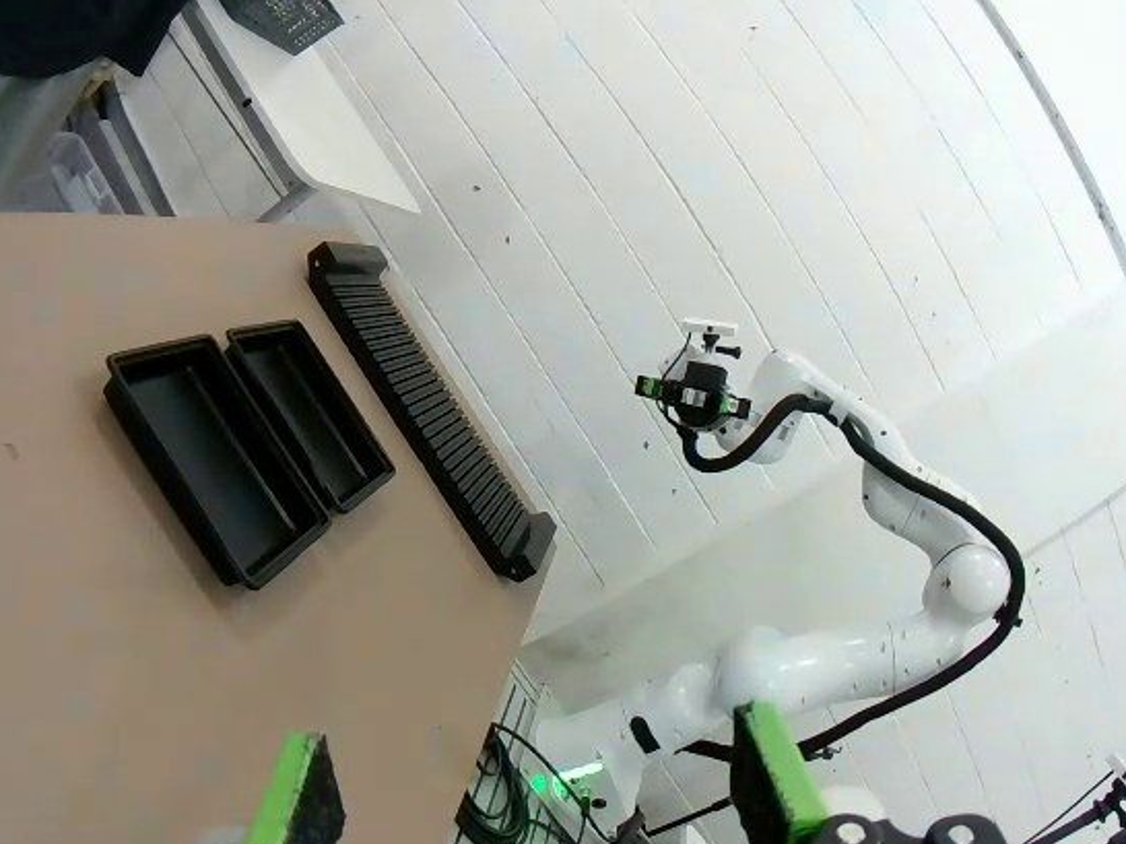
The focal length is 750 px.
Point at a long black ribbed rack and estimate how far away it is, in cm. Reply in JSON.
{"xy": [512, 539], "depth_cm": 92.5}
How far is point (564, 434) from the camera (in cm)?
204.3
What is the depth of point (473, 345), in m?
2.028
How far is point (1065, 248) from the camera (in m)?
1.650
